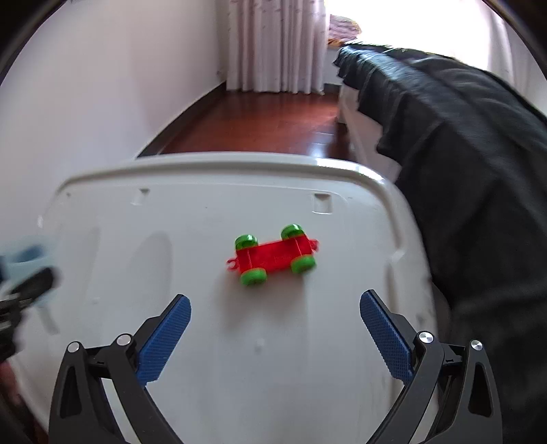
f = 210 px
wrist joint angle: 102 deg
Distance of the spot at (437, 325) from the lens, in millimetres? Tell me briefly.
I'd estimate 137 mm.

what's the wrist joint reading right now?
102 deg

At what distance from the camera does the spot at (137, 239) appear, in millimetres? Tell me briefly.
Estimated at 194 mm.

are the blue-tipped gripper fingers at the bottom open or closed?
They're open, with a wide gap between them.

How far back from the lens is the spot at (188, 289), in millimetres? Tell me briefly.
Estimated at 166 mm.

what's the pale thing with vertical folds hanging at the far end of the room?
a curtain

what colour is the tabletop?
The tabletop is white.

